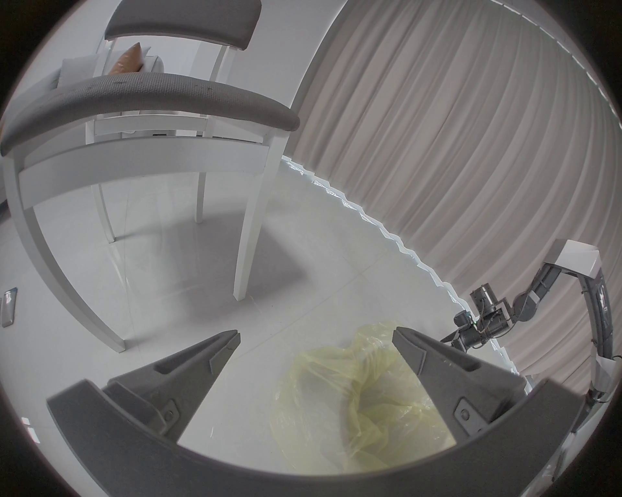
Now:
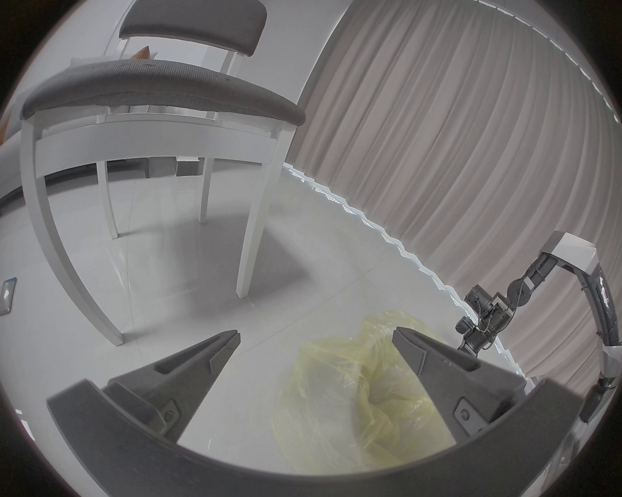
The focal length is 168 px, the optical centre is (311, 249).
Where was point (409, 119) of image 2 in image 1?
[410, 113]
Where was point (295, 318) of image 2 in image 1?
[292, 319]
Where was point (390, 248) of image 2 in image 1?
[388, 244]
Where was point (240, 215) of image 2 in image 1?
[237, 212]
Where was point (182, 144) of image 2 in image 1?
[169, 161]
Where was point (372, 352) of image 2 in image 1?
[363, 363]
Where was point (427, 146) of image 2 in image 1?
[428, 141]
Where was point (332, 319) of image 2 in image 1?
[329, 319]
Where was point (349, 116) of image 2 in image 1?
[349, 108]
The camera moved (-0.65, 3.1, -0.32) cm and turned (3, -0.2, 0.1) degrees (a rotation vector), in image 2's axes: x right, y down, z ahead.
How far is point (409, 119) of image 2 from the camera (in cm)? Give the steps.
Same point in image 1: (410, 113)
Lens distortion: too large to triangulate
Depth by eye: about 99.8 cm
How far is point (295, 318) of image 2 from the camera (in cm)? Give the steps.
Same point in image 1: (292, 319)
Lens distortion: small
Without the rotation = (292, 319) rotated by (-3, 0.2, -0.1) degrees = (292, 330)
Disparity in y = 330 - 318 = 12 px
Pixels from centre = 330 - 249 = 81 px
Depth = (focal length * move down - pixels from centre * move ahead) / disparity = (168 * 3.1 - 81 * (-0.32)) / 12 = (520.8 - (-25.92)) / 12 = 546.72 / 12 = 45.6 cm
